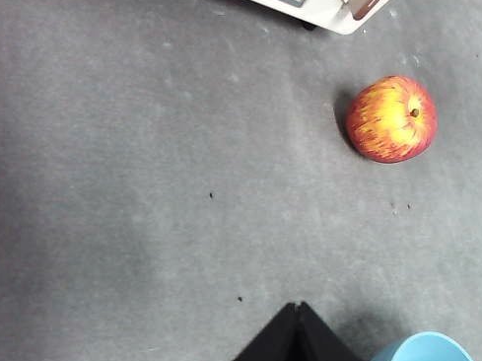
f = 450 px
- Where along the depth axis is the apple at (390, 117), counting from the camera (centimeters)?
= 38.2
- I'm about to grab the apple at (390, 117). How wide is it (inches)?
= 3.2
